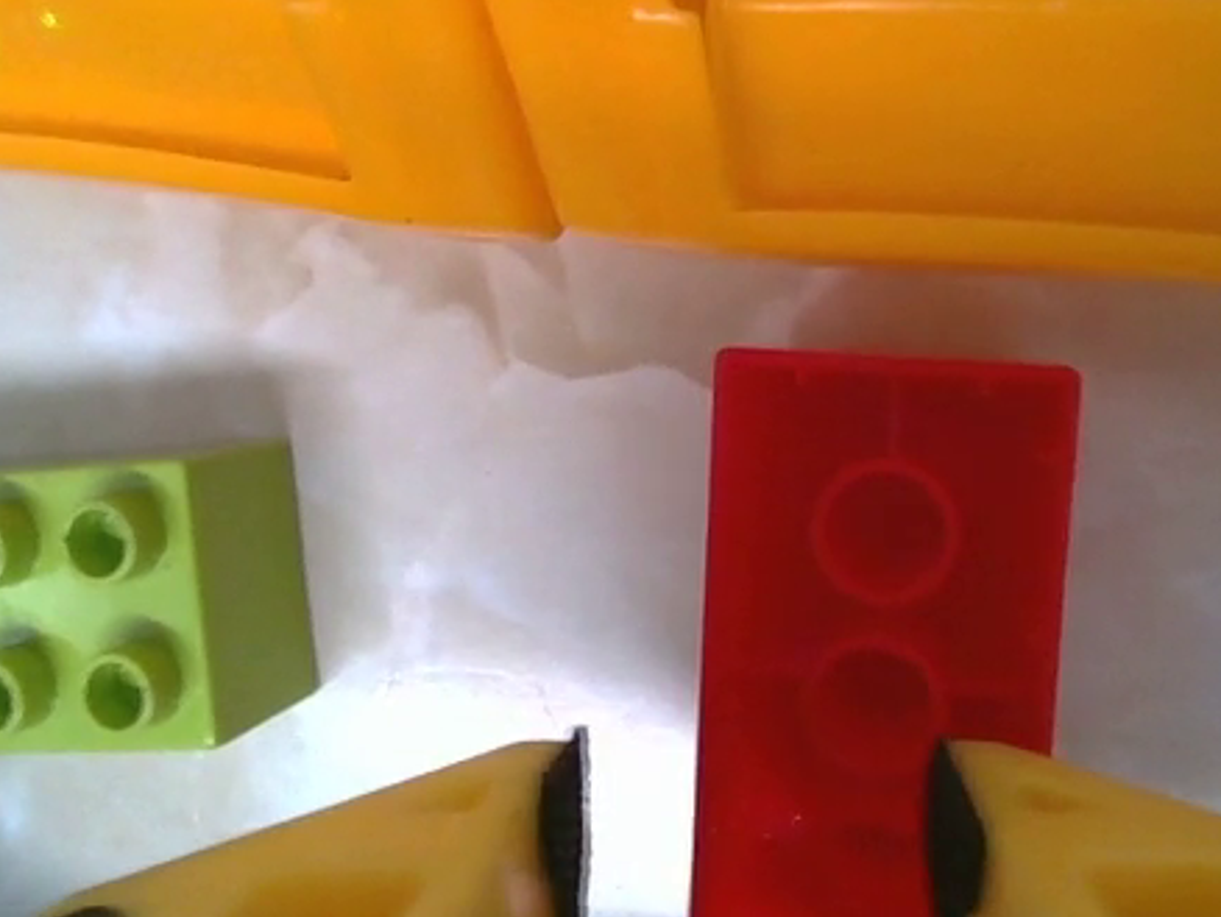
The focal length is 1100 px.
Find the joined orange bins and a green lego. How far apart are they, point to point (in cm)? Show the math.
Joined orange bins: at (1116, 9), depth ~ 7.0 cm
Green lego: at (68, 592), depth ~ 11.9 cm
Offset in the image plane ~ 10.9 cm
Depth offset = 11.9 - 7.0 = 4.9 cm
Straight-line distance = sqrt(offset in the image plane**2 + depth offset**2) = sqrt(10.9**2 + 4.9**2) = 12.0 cm
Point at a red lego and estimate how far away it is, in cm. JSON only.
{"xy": [890, 539], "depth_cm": 9.8}
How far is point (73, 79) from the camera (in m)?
0.10
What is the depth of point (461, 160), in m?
0.09
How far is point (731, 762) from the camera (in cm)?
10.0
